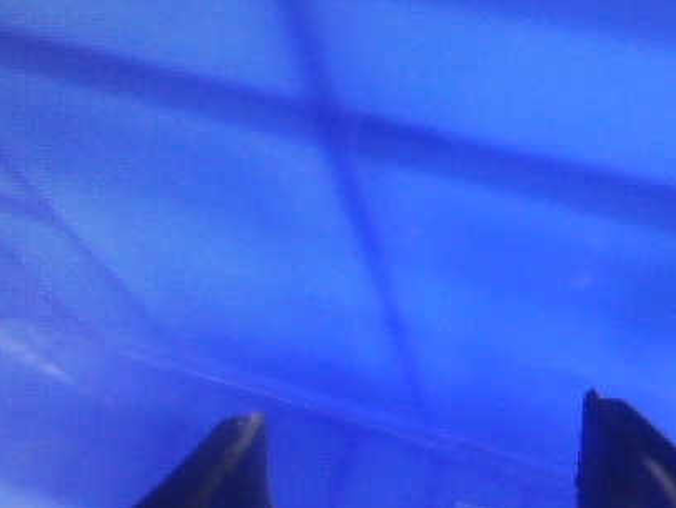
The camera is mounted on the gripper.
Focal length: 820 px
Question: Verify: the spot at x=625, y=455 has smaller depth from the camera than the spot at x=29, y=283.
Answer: Yep

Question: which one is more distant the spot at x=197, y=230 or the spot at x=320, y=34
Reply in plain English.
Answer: Between the spot at x=320, y=34 and the spot at x=197, y=230, the one that lies farther from the camera is the spot at x=197, y=230.

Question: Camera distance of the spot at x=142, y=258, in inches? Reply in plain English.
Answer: In this image, the depth of the spot at x=142, y=258 is roughly 6 inches.

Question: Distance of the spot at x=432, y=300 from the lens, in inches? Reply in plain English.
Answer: Along the camera's viewing axis, the spot at x=432, y=300 is 5 inches out.

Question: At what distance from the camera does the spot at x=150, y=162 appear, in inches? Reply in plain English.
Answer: The estimated depth of the spot at x=150, y=162 from the camera is 5 inches.

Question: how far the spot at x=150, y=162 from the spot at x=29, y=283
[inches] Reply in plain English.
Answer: The real-world distance between the spot at x=150, y=162 and the spot at x=29, y=283 is approximately 4 inches.

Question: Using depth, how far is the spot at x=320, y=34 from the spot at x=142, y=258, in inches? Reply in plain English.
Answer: The distance separating the spot at x=320, y=34 and the spot at x=142, y=258 is roughly 3 inches.

